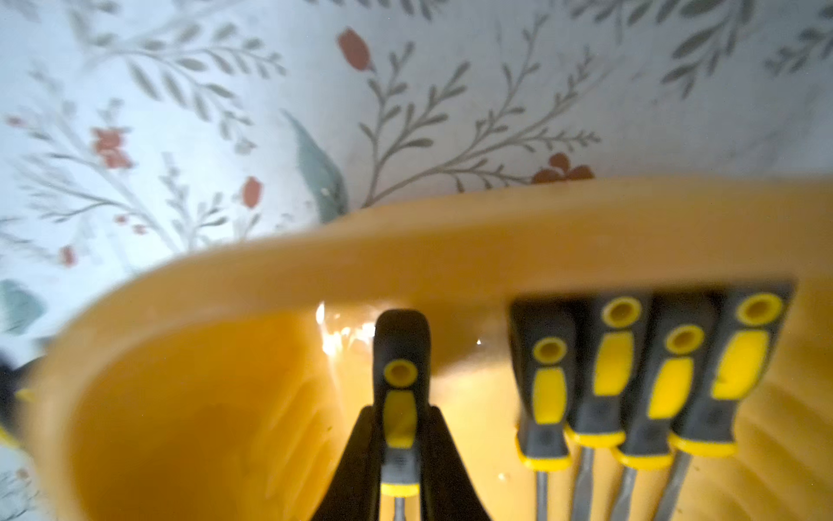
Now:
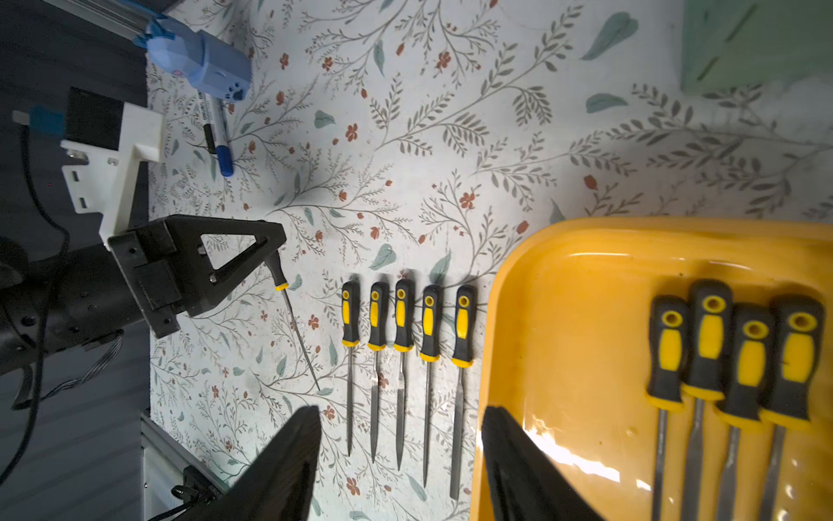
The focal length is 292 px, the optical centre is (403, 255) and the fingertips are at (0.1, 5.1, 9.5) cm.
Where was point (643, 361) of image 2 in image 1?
[513, 397]
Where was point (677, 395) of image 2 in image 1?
[560, 447]
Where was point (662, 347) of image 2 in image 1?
[537, 397]
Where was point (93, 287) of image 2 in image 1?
out of view
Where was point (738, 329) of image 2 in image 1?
[657, 344]
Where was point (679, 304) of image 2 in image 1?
[563, 317]
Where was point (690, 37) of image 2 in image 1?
out of view
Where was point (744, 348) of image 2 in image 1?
[663, 370]
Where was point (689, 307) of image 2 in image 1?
[580, 320]
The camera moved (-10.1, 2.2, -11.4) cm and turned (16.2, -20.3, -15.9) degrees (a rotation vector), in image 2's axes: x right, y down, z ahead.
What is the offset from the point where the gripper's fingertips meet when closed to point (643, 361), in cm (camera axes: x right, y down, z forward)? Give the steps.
Match in image 1: (513, 397)
Lens distortion: small
Corrected for the turn = (513, 397) rotated by (-16.2, 20.3, 15.9) degrees = (621, 636)
Parallax in y = 636 - 361 = 275 px
Pixels from centre = 636 - 255 = 381 px
Depth = (focal length × move down - pixels from centre × move ahead) / parallax = (292 × 2.2 - 381 × (-11.4)) / 275 = (642.4 - (-4343.4)) / 275 = 4985.8 / 275 = 18.1 cm
Right of the camera ≈ 14.9 cm
Down from the camera ≈ 6.1 cm
Offset = (right, down, depth) - fingertips = (14.9, 6.1, 18.1) - (0.1, 5.1, 9.5) = (14.8, 1.0, 8.6) cm
Between the fingers? no
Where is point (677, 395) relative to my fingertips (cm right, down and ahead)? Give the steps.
Match in image 1: (560, 447)
Lens distortion: small
Corrected for the turn = (560, 447) rotated by (-16.2, 20.3, 15.9) degrees = (709, 806)
Parallax in y = 806 - 395 = 411 px
Pixels from centre = 806 - 255 = 551 px
Depth = (focal length × move down - pixels from centre × move ahead) / parallax = (292 × 2.2 - 551 × (-11.4)) / 411 = (642.4 - (-6281.4)) / 411 = 6923.8 / 411 = 16.8 cm
Right of the camera ≈ 15.8 cm
Down from the camera ≈ 7.6 cm
Offset = (right, down, depth) - fingertips = (15.8, 7.6, 16.8) - (0.1, 5.1, 9.5) = (15.7, 2.5, 7.3) cm
Between the fingers? no
